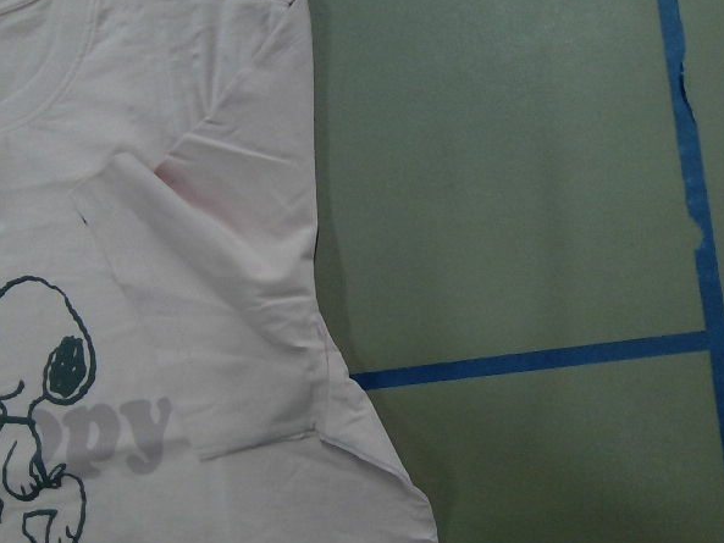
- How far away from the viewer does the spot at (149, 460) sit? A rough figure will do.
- 326 mm
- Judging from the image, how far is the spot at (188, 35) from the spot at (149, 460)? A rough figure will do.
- 243 mm
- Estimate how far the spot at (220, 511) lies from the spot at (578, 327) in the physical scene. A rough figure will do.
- 220 mm
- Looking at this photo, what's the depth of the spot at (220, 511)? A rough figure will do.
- 319 mm
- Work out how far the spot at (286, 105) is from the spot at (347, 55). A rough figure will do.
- 43 mm
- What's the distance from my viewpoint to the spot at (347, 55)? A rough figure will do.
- 305 mm
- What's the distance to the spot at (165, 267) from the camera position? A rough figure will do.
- 324 mm
